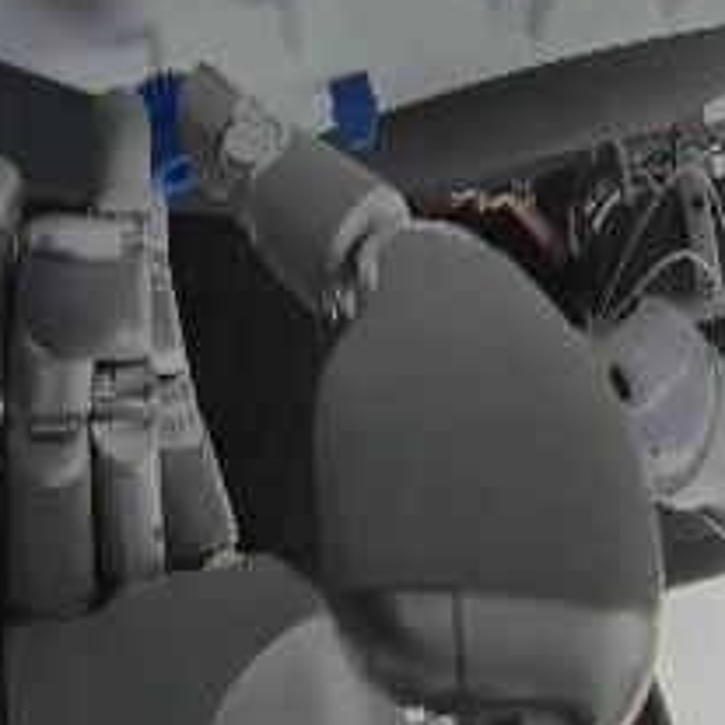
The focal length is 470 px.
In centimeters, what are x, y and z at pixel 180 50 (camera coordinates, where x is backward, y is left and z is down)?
(-13.1, 5.7, -8.2)

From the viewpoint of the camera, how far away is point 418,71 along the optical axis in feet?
0.711

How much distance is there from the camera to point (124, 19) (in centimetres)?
10.2

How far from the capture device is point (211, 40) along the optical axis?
131 mm

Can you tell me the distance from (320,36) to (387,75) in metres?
0.066

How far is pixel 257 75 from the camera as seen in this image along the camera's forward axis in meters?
0.169

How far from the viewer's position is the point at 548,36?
19.8 cm

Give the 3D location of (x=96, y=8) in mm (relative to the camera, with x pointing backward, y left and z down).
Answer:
(-93, 66, -73)

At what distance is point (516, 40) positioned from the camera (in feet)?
0.654

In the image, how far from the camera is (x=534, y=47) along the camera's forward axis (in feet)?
0.693

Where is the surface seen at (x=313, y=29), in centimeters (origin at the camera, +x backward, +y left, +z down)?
(-14.7, 1.4, -9.2)

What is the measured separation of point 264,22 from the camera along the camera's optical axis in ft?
0.433

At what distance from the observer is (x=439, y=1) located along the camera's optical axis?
0.148 m

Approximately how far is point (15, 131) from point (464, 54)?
20.5 cm
